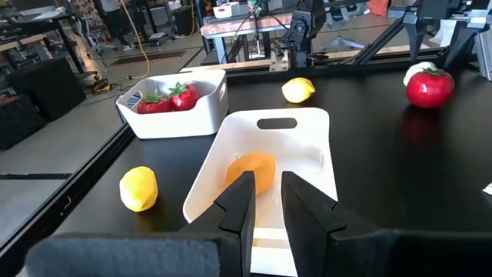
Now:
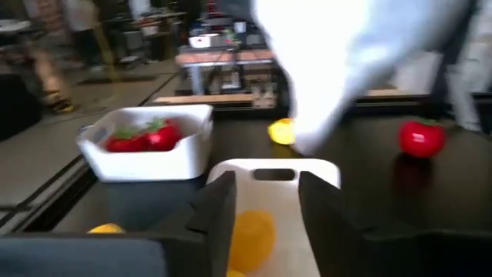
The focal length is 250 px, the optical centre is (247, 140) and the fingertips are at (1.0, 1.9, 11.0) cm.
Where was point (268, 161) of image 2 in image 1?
[271, 111]
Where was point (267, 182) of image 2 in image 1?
[269, 131]
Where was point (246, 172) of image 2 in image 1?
[250, 123]
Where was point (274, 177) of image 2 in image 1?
[276, 126]
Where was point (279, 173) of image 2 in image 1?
[281, 122]
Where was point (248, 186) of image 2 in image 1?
[253, 134]
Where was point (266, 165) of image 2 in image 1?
[269, 115]
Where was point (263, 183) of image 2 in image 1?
[265, 131]
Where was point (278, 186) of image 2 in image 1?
[279, 134]
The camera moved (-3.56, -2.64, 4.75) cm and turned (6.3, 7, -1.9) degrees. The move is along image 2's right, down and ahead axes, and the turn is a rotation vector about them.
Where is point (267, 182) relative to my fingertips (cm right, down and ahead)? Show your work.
Match in image 1: (269, 131)
Lens distortion: small
Without the rotation = (269, 131) rotated by (-6.3, -7, 1.9) degrees = (238, 159)
Disparity in x = 238 - 267 = -29 px
Pixels from centre = 238 - 247 = -9 px
Depth = (focal length * move right - pixels from centre * move ahead) / disparity = (250 * (-3.56) - (-9) * 4.75) / (-29) = (-890 - (-42.75)) / (-29) = -847.25 / (-29) = 29.2 cm
Right of the camera = (x - centre x) * depth / focal length = (267 - 247) * 29.2 / 250 = 2.3 cm
Down from the camera = (y - centre y) * depth / focal length = (182 - 140) * 29.2 / 250 = 4.9 cm
Offset = (right, down, depth) - fingertips = (2.3, 4.9, 29.2) - (1.0, 1.9, 11.0) = (1.3, 3.0, 18.2) cm
Would the fingertips close on that exact spot? no
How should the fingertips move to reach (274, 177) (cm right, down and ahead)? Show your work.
Match in image 1: (276, 126)
Lens distortion: small
Without the rotation = (276, 126) rotated by (-6.3, -7, 1.9) degrees = (245, 154)
Disparity in x = 245 - 274 = -29 px
Pixels from centre = 245 - 247 = -2 px
Depth = (focal length * move right - pixels from centre * move ahead) / disparity = (250 * (-3.56) - (-2) * 4.75) / (-29) = (-890 - (-9.5)) / (-29) = -880.5 / (-29) = 30.4 cm
Right of the camera = (x - centre x) * depth / focal length = (274 - 247) * 30.4 / 250 = 3.3 cm
Down from the camera = (y - centre y) * depth / focal length = (177 - 140) * 30.4 / 250 = 4.5 cm
Offset = (right, down, depth) - fingertips = (3.3, 4.5, 30.4) - (1.0, 1.9, 11.0) = (2.3, 2.6, 19.4) cm
Would the fingertips close on that exact spot? no
